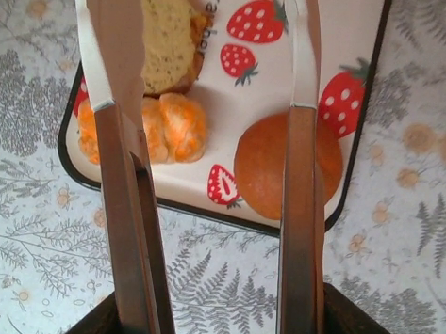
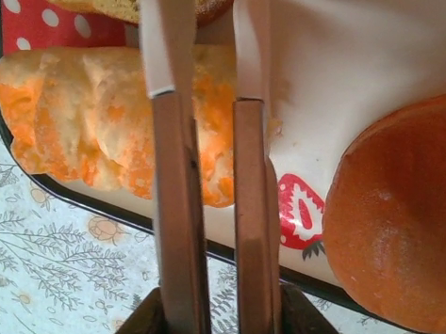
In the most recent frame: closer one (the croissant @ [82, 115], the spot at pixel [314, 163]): The croissant @ [82, 115]
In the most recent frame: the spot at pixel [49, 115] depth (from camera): 13.0 cm
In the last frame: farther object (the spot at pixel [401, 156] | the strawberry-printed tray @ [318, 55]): The strawberry-printed tray @ [318, 55]
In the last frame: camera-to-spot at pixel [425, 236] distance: 11.5 cm
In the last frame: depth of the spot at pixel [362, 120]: 15.3 cm
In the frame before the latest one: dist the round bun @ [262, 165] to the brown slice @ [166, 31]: 15.2 cm
